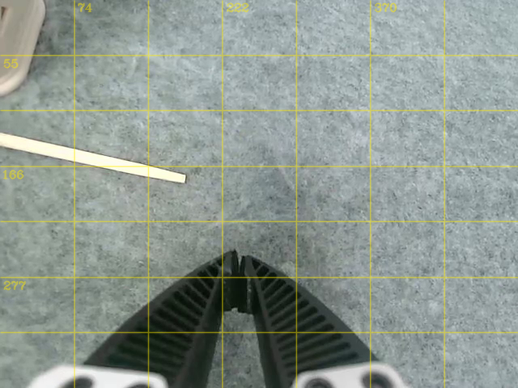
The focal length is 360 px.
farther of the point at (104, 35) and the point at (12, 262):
point at (104, 35)
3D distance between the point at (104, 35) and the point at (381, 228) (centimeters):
19.1
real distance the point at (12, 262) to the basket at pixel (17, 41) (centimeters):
10.5
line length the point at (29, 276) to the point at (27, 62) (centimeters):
10.2
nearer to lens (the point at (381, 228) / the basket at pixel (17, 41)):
basket at pixel (17, 41)
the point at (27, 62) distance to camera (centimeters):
17.4
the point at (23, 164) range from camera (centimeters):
16.1
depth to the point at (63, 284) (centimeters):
15.0
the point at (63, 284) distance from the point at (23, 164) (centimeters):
5.7
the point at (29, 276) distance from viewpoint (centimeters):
14.6
